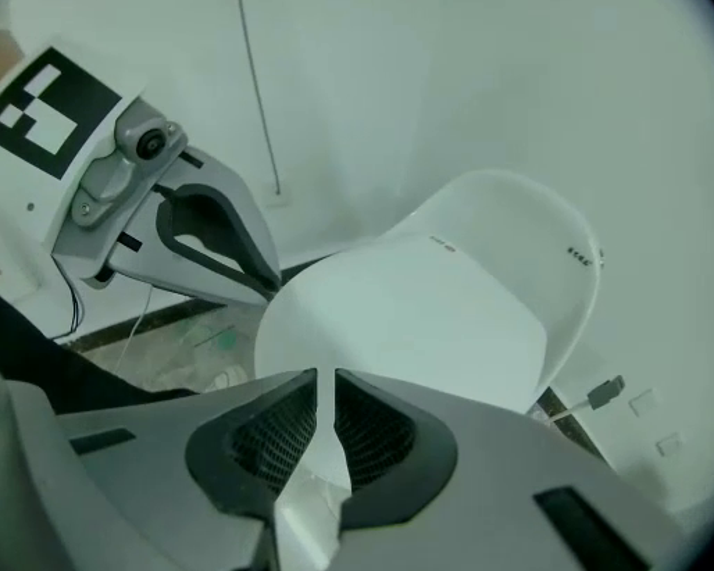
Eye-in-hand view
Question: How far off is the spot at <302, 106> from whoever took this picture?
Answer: 441mm.

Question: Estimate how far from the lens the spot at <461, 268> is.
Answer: 369mm.

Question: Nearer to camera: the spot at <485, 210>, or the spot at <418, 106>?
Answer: The spot at <485, 210>.

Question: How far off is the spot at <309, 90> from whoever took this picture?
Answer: 420mm.

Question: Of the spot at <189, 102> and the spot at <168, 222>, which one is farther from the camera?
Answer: The spot at <189, 102>.

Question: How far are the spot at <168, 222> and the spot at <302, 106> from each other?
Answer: 572mm.

